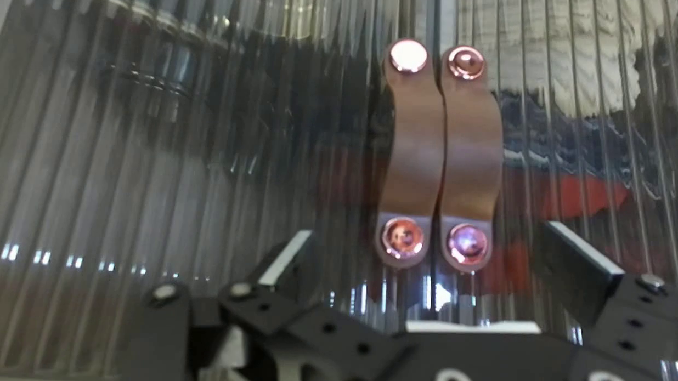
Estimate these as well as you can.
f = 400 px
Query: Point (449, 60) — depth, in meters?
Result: Its depth is about 0.254 m.
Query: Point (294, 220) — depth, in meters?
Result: Its depth is about 0.277 m.
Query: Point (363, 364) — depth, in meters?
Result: Its depth is about 0.079 m.
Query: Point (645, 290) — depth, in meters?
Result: Its depth is about 0.110 m.
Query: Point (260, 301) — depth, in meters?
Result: Its depth is about 0.109 m.
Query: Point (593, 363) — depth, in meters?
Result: Its depth is about 0.073 m.
